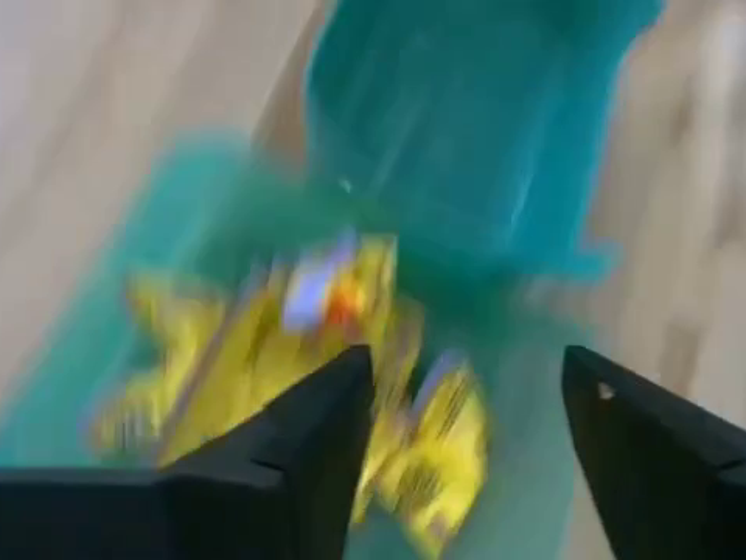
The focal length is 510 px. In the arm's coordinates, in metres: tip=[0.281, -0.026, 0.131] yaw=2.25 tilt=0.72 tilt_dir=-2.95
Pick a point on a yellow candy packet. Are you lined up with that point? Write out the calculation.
Yellow candy packet: at (432, 476)
Where the gripper would land if lowered straight down: (337, 401)
Error right in the image ~ 0.039 m
Error up in the image ~ -0.033 m
Image right, in the arm's axes = (cos(yaw), sin(yaw)) = (cos(2.25), sin(2.25)) = (-0.628, 0.778)
Image up, in the arm's axes = (-sin(yaw), cos(yaw)) = (-0.778, -0.628)
Move = error right * image right + error up * image up = 0.039 * (-0.628, 0.778) + (-0.033) * (-0.778, -0.628) = (0.001, 0.051) m
Goal = tip + move = (0.281, -0.026) + (0.001, 0.051) = (0.282, 0.025) m
Length of the move = sqrt(0.001**2 + 0.051**2) = 0.051 m
Lined up (within 0.02 m)? 0.051 >= 0.02, so no
